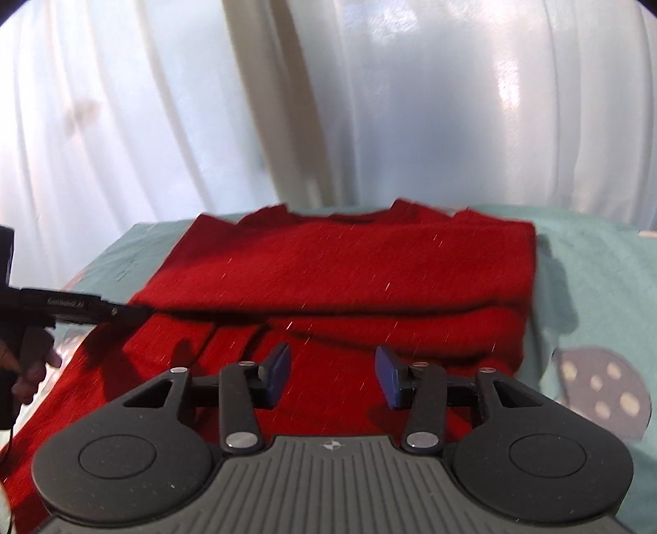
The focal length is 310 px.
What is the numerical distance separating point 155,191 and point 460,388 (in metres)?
0.752

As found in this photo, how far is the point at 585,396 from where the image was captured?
14.4 cm

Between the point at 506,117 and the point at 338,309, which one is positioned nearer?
the point at 338,309

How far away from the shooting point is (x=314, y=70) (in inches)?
15.21

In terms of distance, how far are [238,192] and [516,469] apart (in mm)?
607

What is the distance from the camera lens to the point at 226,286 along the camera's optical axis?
265mm

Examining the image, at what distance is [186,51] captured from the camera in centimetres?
38.4

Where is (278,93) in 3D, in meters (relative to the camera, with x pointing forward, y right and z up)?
(0.416, -0.090, 0.298)

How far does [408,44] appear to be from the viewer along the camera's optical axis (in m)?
0.321

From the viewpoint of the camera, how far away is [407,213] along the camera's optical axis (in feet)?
1.222

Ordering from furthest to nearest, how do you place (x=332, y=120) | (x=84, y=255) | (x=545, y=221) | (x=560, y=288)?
(x=84, y=255)
(x=332, y=120)
(x=545, y=221)
(x=560, y=288)

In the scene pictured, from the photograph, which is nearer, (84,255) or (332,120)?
(332,120)

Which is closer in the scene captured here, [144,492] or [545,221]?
[144,492]

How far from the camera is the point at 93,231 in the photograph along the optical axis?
68.7 cm

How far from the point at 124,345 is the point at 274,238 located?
20.4cm

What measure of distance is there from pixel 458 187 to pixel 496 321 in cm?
32.0

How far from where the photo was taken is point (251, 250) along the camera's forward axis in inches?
12.76

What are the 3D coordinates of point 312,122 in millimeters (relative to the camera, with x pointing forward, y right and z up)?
(443, -35, 254)

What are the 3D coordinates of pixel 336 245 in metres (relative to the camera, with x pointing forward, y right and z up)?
(0.292, 0.002, 0.034)

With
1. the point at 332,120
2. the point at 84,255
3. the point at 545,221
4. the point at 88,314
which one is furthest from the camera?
the point at 84,255

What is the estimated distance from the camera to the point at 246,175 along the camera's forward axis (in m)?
0.536

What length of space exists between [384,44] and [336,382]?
0.428m

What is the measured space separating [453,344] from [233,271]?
8.33 inches
